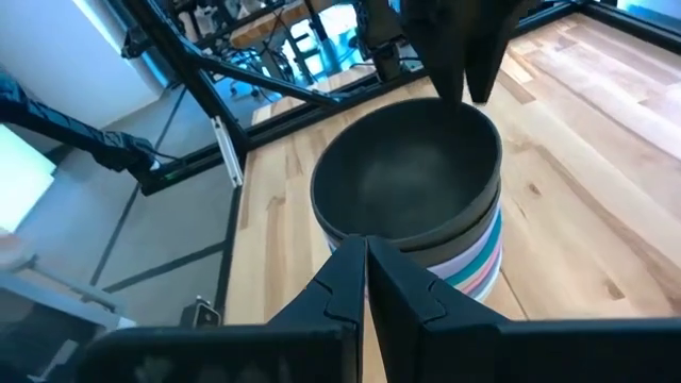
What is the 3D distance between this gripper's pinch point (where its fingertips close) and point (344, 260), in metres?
0.026

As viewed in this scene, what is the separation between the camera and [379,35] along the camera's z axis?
0.633 metres

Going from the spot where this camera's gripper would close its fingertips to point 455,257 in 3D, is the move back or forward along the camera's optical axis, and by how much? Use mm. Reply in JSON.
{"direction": "forward", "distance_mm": 137}

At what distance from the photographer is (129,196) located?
2836 mm

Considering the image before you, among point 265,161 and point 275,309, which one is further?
point 265,161

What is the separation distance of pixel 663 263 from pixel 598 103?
263 millimetres

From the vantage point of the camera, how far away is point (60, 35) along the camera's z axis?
10.769ft

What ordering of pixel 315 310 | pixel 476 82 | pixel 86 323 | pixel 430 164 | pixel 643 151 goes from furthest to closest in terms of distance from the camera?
pixel 86 323
pixel 643 151
pixel 430 164
pixel 476 82
pixel 315 310

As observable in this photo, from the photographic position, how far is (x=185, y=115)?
3.445 metres

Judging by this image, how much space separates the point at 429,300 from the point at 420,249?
0.168m

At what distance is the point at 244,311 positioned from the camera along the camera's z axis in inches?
19.00

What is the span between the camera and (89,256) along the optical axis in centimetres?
244.8

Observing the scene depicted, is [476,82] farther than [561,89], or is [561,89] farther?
[561,89]

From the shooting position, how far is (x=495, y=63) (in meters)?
0.249

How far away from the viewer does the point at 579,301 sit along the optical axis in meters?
0.333

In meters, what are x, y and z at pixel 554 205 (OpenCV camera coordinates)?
(0.256, 0.018, 0.413)

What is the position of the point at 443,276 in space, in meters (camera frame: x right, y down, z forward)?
(0.075, 0.063, 0.255)

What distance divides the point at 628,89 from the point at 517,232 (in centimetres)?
29.0

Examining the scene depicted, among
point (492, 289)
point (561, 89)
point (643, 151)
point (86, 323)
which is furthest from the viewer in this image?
point (86, 323)

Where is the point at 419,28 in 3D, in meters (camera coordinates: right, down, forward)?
(0.053, -0.111, 0.235)

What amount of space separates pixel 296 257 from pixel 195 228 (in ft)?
6.121

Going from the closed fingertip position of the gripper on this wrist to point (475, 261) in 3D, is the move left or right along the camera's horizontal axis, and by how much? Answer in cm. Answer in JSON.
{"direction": "right", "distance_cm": 9.1}

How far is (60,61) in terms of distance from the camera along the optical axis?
3.391 metres

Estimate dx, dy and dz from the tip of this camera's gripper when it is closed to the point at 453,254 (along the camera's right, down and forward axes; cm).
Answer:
(6.8, 2.6, 13.2)

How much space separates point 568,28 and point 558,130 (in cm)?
28.9

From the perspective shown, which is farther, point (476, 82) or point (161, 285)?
point (161, 285)

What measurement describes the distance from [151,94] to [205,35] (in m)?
2.524
